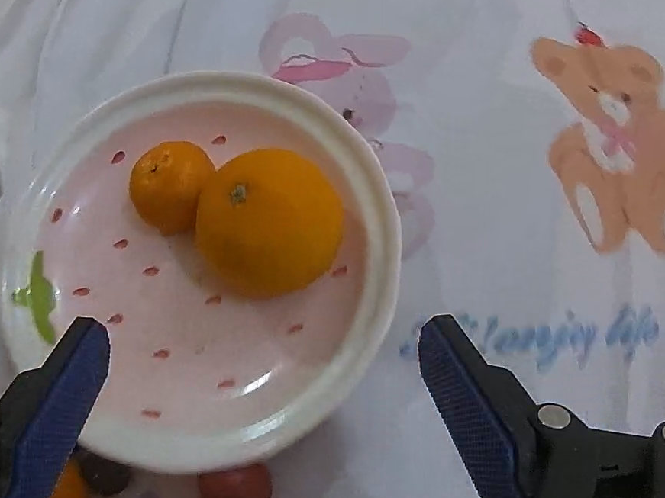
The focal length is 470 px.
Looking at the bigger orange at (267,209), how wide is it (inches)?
2.4 in
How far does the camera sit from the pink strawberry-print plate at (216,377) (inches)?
8.0 in
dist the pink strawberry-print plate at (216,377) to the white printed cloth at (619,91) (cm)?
26.3 cm
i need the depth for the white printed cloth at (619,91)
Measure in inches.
8.0 in
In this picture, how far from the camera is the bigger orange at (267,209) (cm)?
18.2 cm
